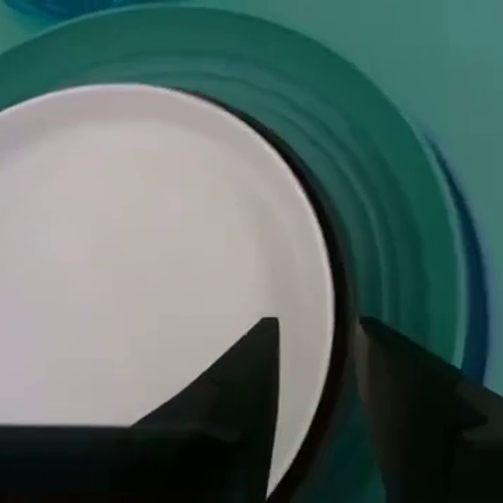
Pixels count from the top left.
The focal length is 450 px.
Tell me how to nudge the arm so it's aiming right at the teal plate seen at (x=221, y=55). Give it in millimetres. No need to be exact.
left: 32, up: 70
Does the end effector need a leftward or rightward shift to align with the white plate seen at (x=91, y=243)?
left
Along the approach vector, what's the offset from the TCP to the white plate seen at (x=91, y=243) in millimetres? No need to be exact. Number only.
75
